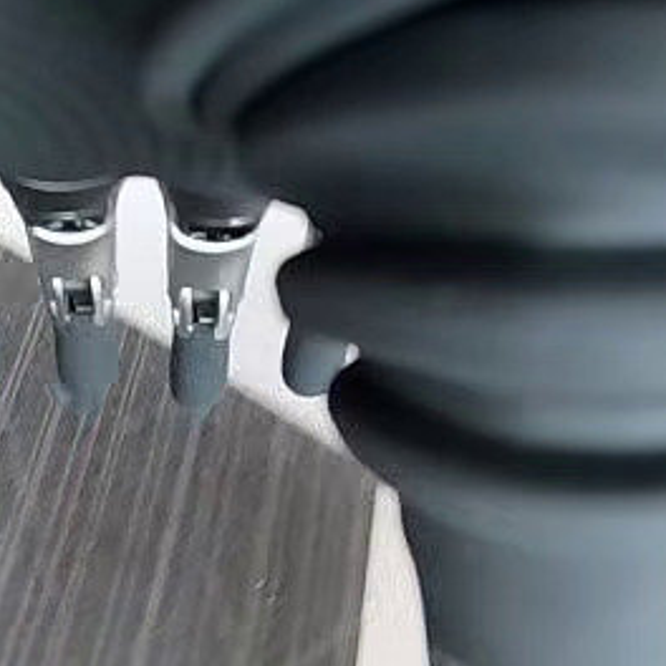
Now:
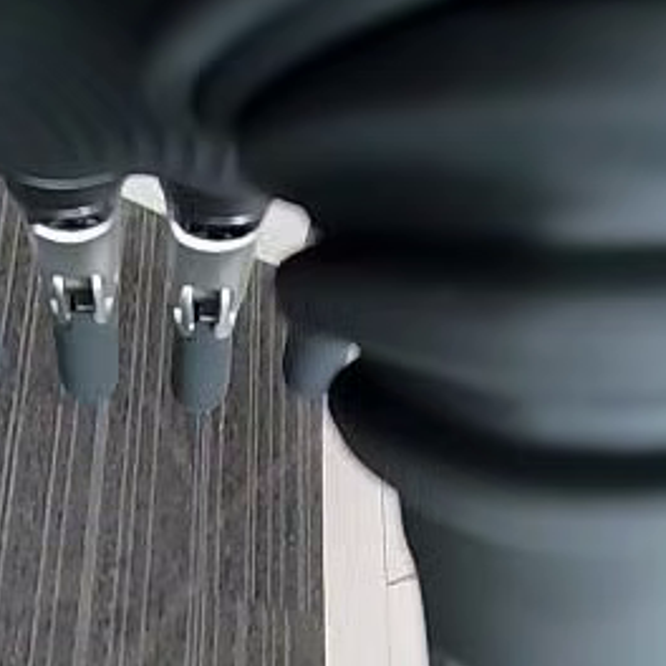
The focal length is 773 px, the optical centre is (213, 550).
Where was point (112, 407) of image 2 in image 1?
[169, 569]
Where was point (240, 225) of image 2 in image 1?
on the gripper
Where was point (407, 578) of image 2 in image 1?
out of view
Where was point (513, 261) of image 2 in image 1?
on the gripper
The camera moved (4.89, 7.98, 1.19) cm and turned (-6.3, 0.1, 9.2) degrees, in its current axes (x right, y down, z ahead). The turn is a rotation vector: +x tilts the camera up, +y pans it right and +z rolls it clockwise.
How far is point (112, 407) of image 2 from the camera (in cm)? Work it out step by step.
Same point in image 1: (169, 569)
Lens distortion: small
With the camera's turn undone = (169, 569) rotated by (6.3, -0.1, -9.2) degrees = (164, 491)
Shift in y = 491 - 407 = 84 px
Pixels from centre = 491 - 550 = -59 px
Depth = (focal length * move down - pixels from centre * move ahead) / shift = (773 * 7.98 - (-59) * 1.19) / 84 = (6168.54 - (-70.21)) / 84 = 6238.75 / 84 = 74.3 cm
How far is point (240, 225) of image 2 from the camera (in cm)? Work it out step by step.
Same point in image 1: it moves with the camera, so can't triangulate
Depth by eye ≈ 13.1 cm
